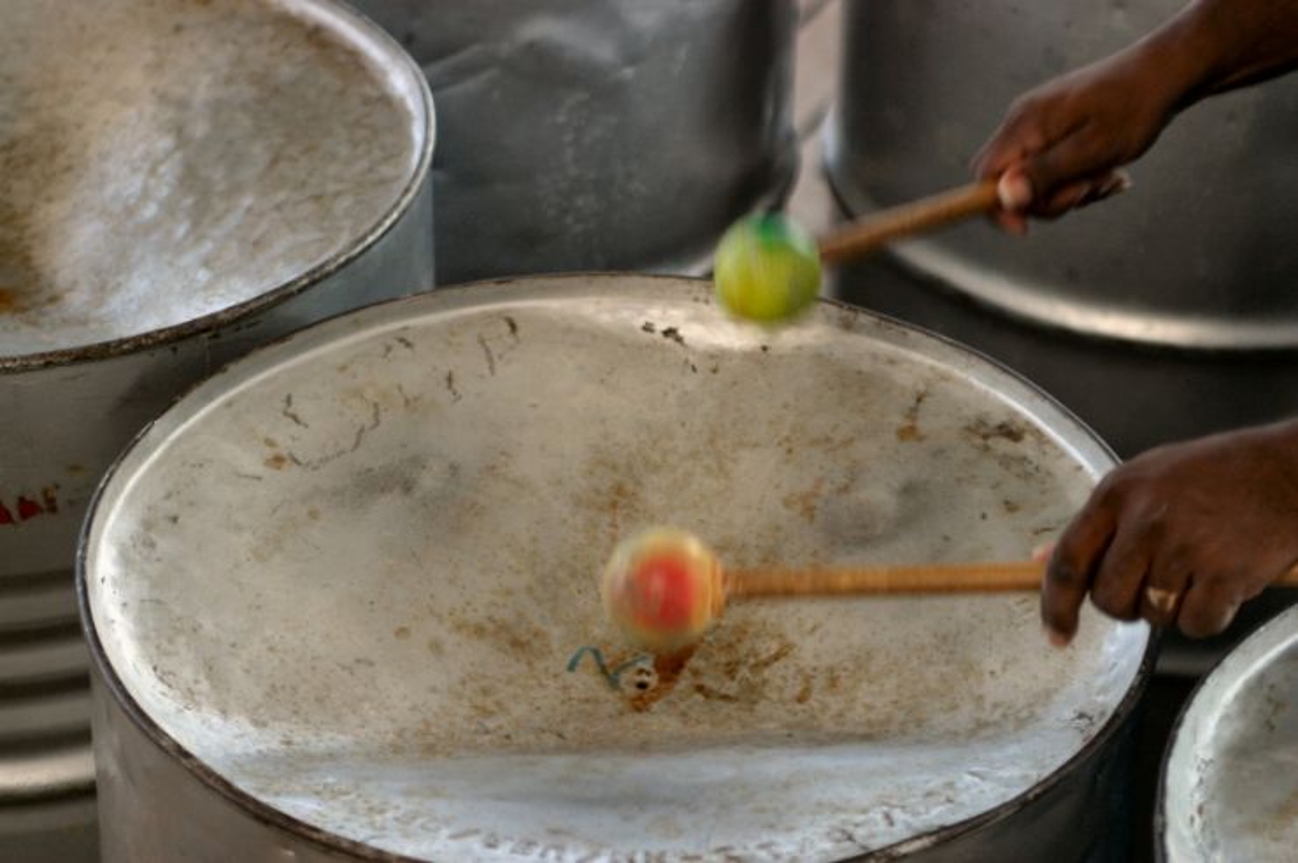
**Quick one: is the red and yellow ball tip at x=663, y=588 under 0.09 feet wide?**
No

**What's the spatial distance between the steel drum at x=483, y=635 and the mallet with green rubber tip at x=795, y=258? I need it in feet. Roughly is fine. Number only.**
1

